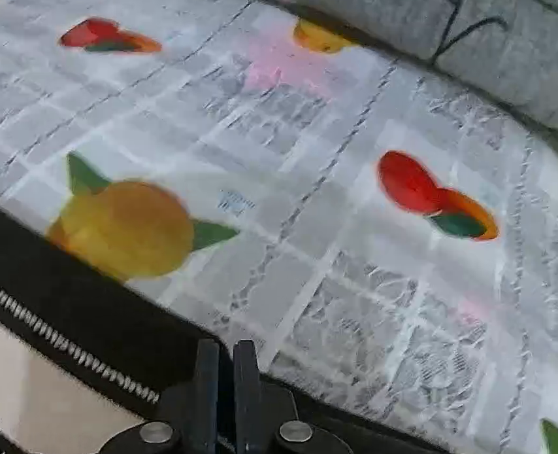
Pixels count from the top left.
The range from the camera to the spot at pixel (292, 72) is twenty-six centimetres.
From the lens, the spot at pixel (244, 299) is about fifteen centimetres away.
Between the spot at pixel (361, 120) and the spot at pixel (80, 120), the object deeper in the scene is the spot at pixel (361, 120).
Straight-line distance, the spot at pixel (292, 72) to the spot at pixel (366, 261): fifteen centimetres.
